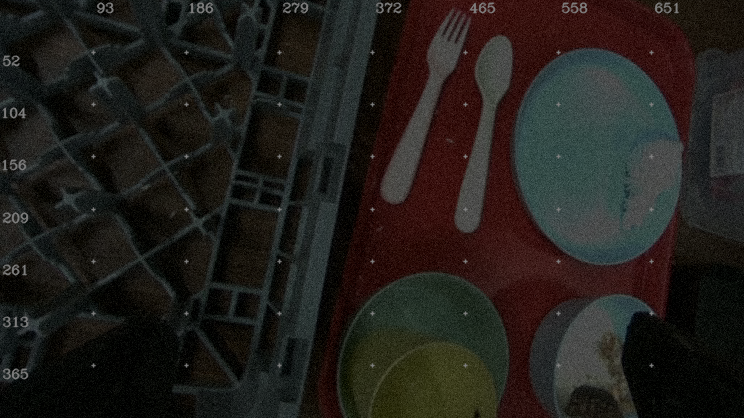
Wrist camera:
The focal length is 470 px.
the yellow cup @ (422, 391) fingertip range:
24.5 cm
